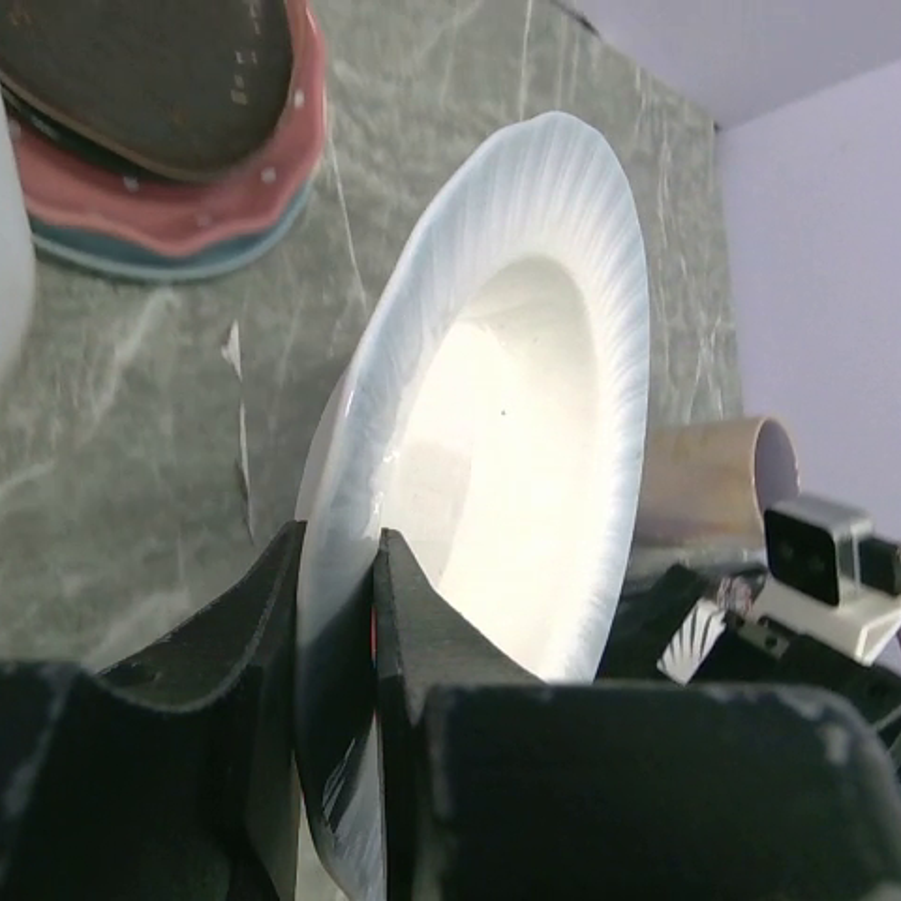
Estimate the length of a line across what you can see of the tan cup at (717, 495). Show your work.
Actual span ≈ 7.8 cm
Opposite edges: (717, 423), (717, 543)
Apparent span = 543 - 423 = 120 px
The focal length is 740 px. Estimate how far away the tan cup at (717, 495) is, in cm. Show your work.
Depth = focal length * actual span / apparent span = 740 * 7.8 / 120 = 48.1 cm
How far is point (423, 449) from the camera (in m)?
0.18
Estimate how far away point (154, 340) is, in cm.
30.9
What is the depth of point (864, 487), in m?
0.71
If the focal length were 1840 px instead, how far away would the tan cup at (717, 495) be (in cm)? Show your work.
Depth = focal length * actual span / apparent span = 1840 * 7.8 / 120 = 119.6 cm
